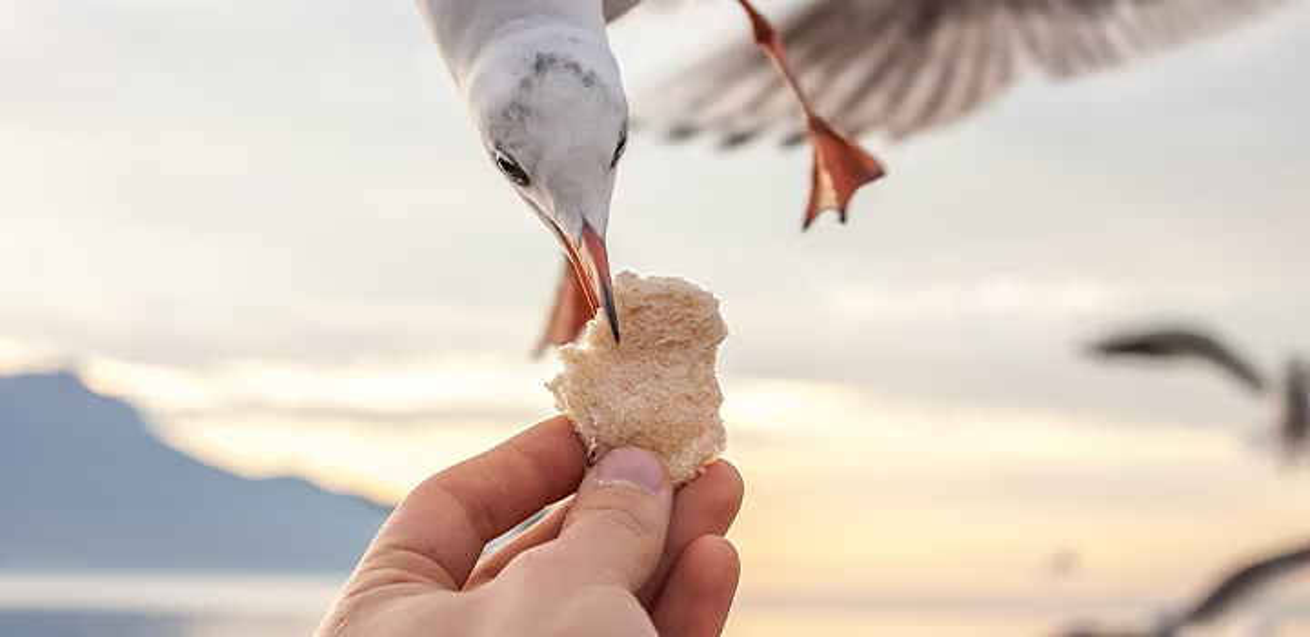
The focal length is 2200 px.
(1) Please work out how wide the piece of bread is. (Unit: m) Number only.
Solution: 0.039
